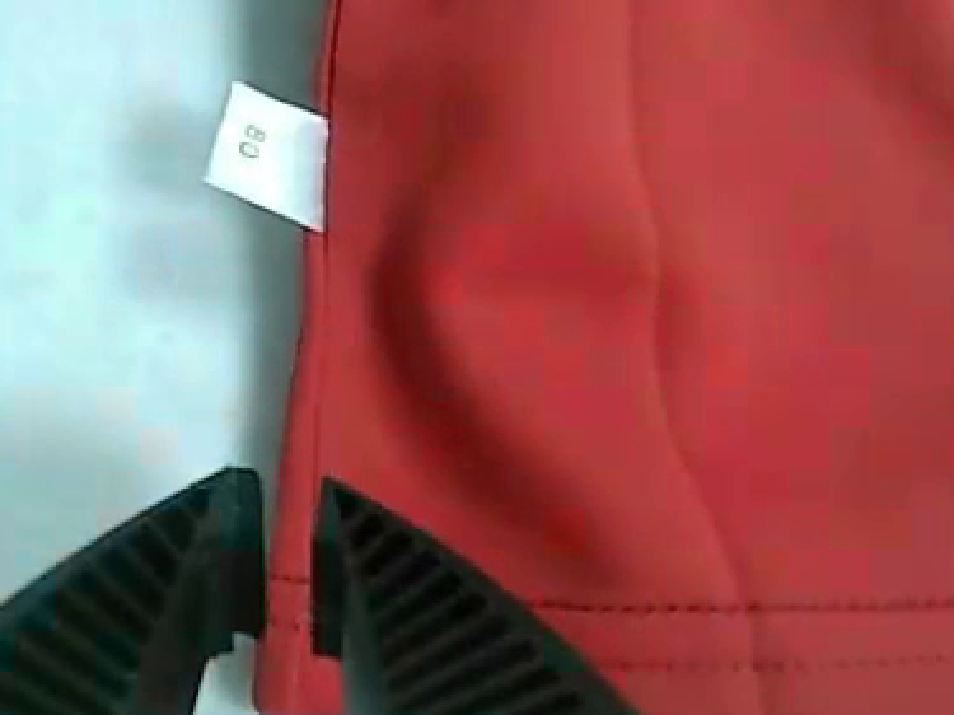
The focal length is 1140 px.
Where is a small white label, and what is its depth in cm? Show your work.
Pixel: (265, 156)
Edges: (217, 132), (323, 175)
Span in the image = sqrt((323 - 217)^2 + (175 - 132)^2) = 114 px
Actual span ≈ 1.5 cm
Distance = focal length * actual span / span in the image = 1140 * 1.5 / 114 = 15.0 cm
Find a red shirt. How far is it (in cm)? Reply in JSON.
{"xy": [711, 242], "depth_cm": 16.1}
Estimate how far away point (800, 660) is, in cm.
14.9
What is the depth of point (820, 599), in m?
0.15
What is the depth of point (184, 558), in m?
0.12
